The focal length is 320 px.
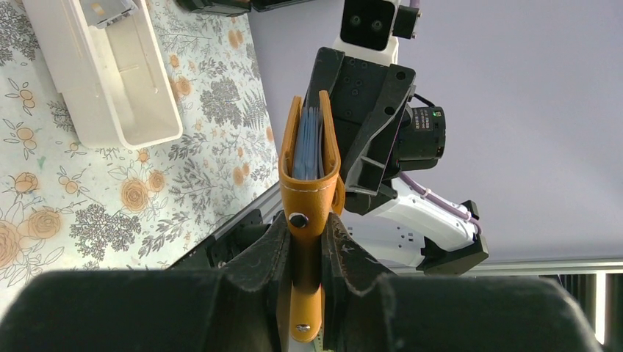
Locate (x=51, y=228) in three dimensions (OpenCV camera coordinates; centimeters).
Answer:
(-24.3, 4.6, 28.9)

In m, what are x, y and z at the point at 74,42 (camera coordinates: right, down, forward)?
(-0.216, -0.124, 0.282)

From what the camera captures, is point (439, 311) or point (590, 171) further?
point (590, 171)

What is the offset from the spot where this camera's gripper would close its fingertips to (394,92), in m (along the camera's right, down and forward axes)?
(0.062, -0.083, 0.082)

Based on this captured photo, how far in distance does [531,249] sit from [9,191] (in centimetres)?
97.1

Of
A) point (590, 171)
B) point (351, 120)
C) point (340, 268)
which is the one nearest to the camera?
point (340, 268)

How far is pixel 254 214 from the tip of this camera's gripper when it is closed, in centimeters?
52.7

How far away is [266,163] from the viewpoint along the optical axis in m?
0.772

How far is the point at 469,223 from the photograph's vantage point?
1.550 feet

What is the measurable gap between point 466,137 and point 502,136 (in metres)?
0.075

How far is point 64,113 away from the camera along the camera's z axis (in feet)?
1.031

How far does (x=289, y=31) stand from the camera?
78.3 centimetres

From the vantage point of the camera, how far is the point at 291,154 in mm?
112

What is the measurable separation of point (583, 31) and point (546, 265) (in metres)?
0.531

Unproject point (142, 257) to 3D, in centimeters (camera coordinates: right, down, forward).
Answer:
(-20.9, 9.6, 38.3)

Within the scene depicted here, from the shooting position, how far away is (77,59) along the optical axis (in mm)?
288

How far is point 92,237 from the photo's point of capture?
0.326 metres

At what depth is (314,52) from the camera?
0.785m

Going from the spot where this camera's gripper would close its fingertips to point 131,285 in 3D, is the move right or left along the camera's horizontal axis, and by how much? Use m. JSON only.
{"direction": "left", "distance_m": 0.017}

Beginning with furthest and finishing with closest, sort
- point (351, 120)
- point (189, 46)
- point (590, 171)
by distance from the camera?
1. point (590, 171)
2. point (189, 46)
3. point (351, 120)

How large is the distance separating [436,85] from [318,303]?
72.5 centimetres

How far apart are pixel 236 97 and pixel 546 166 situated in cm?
71.6

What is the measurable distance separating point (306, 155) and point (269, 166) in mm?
691

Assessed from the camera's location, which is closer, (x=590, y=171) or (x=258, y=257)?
(x=258, y=257)

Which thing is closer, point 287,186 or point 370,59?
point 287,186

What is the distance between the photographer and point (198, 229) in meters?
0.495

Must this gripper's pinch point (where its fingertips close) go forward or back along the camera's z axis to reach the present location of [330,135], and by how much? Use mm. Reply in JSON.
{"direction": "back", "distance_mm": 30}
